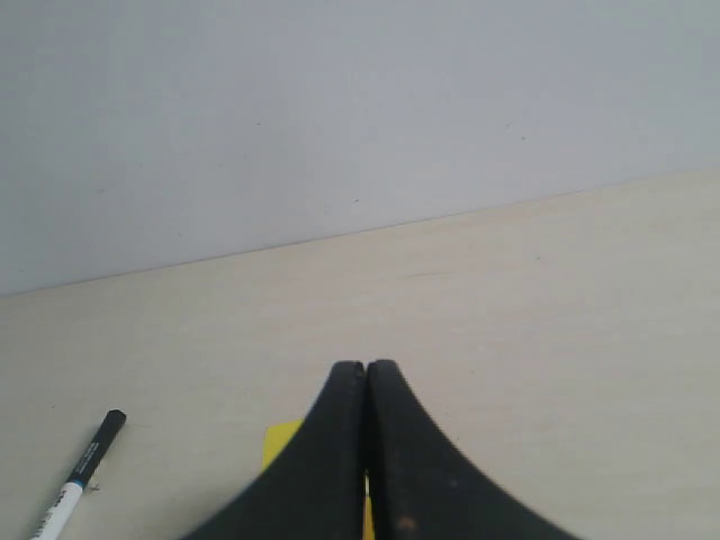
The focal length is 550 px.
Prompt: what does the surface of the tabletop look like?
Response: it's a pale, light wood-like surface with a faint grain.

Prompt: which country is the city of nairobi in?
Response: kenya

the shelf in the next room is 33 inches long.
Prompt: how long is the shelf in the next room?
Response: 33 inches

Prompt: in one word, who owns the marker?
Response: unknown

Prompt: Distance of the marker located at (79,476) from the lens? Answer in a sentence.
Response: Along the camera's viewing axis, the marker located at (79,476) is 392 mm out.

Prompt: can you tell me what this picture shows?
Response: a dark gripper reaches over a yellow object on a light tabletop, with a black and white marker off to the left and a plain pale wall behind.

